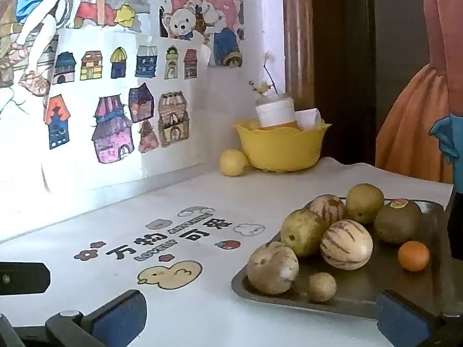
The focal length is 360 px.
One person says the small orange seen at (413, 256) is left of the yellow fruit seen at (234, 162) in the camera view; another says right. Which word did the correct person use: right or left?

right

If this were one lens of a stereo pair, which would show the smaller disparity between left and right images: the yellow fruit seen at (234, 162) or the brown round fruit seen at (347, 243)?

the yellow fruit

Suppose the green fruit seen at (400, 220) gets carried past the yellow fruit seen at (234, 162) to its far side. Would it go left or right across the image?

left

